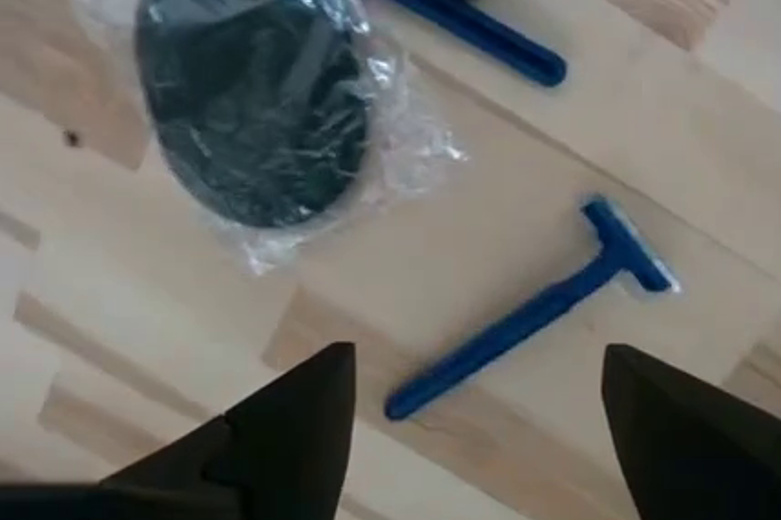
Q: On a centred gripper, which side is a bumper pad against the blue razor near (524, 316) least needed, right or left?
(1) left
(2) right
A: (1)
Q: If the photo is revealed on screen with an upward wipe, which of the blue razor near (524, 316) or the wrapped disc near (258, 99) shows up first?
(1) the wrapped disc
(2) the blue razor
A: (2)
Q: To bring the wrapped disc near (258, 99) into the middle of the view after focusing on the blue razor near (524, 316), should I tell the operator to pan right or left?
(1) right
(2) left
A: (2)
